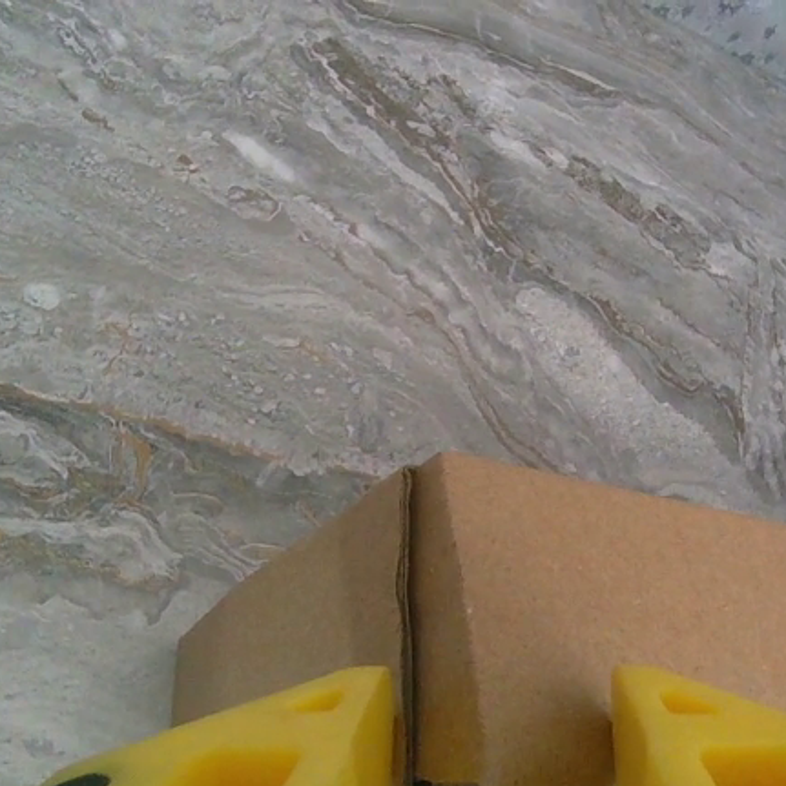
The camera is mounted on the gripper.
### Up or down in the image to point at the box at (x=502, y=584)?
Up

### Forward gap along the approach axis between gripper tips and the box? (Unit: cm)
~1.2 cm

